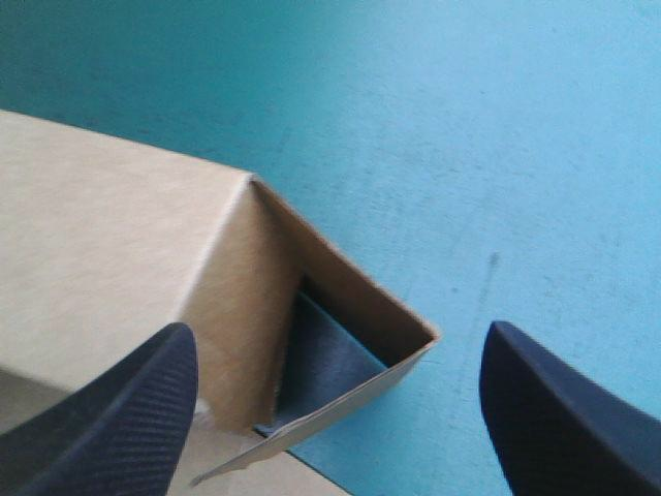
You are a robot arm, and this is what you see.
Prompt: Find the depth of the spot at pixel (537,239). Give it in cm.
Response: 38.5 centimeters.

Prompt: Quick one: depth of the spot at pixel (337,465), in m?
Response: 0.345 meters.

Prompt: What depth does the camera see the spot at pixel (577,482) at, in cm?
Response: 7.8 centimeters.

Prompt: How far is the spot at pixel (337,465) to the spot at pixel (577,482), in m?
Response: 0.296 meters.

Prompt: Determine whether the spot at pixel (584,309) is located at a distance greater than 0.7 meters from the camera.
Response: No.

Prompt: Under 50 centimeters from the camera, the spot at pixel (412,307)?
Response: Yes.

